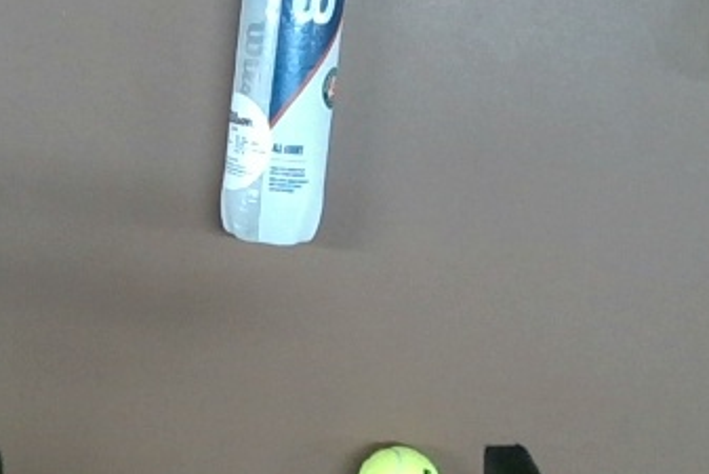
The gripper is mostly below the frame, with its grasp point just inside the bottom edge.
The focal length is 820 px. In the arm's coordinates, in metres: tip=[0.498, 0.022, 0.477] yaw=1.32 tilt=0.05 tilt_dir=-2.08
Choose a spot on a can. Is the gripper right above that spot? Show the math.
Can: at (287, 55)
Going straight down, the gripper lands at: (307, 186)
Error right in the picture ≈ -0.012 m
Error up in the picture ≈ 0.092 m
Picture right, in the arm's axes = (cos(yaw), sin(yaw)) = (cos(1.32), sin(1.32)) = (0.248, 0.969)
Picture up, in the arm's axes = (-sin(yaw), cos(yaw)) = (-0.969, 0.248)
Move = error right × picture right + error up × picture up = -0.012 × (0.248, 0.969) + 0.092 × (-0.969, 0.248) = (-0.092, 0.011) m
Target = tip + move = (0.498, 0.022) + (-0.092, 0.011) = (0.406, 0.033) m
Length of the move = √((-0.092)² + 0.011²) = 0.093 m
Lined up (within 0.02 m)? 0.093 ≥ 0.02, so no
